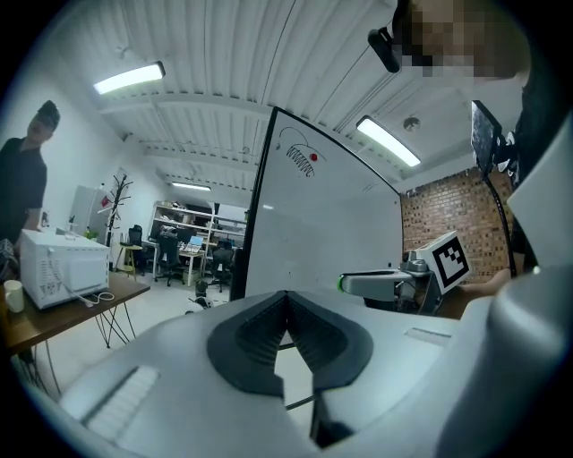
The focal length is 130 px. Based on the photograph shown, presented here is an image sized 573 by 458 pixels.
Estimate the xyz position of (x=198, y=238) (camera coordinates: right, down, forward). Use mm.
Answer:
(-2321, 290, 3200)

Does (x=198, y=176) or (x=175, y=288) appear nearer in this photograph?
(x=175, y=288)

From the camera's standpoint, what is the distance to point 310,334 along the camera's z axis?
7.1 cm

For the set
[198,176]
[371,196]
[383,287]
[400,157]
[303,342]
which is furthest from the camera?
[198,176]

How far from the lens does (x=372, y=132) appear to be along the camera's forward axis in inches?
45.80

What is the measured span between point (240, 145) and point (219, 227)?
268.8cm

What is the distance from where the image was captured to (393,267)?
2.538 feet

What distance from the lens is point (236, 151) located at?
95.58 inches

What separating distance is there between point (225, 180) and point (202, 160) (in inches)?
44.08

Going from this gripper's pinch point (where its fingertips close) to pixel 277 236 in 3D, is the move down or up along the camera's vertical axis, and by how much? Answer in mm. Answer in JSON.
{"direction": "up", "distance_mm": 26}

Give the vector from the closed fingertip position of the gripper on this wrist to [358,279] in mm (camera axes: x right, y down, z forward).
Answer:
(97, 23, 66)

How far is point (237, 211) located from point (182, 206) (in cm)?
185.1

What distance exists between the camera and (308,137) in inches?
19.88

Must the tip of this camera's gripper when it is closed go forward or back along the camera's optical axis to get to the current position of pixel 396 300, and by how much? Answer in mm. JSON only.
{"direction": "forward", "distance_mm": 36}

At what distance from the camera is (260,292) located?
357 millimetres

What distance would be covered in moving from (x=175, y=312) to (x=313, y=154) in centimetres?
248.2

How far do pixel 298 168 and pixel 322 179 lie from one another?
11.5 centimetres

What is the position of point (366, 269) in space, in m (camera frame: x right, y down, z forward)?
(0.401, 0.212, 0.603)

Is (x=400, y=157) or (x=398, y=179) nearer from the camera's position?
(x=400, y=157)

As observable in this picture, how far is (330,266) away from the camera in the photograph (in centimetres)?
48.8

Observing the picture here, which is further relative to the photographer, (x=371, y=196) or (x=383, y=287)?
(x=371, y=196)

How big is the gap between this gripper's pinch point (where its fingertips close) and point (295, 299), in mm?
18

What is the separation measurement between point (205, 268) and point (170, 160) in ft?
10.338

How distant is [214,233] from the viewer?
12.935 ft

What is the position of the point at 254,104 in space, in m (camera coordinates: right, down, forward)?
(-0.409, -1.597, 1.365)

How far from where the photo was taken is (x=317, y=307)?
0.074 meters

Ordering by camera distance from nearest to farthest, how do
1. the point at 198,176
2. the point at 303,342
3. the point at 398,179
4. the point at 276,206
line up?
1. the point at 303,342
2. the point at 276,206
3. the point at 398,179
4. the point at 198,176
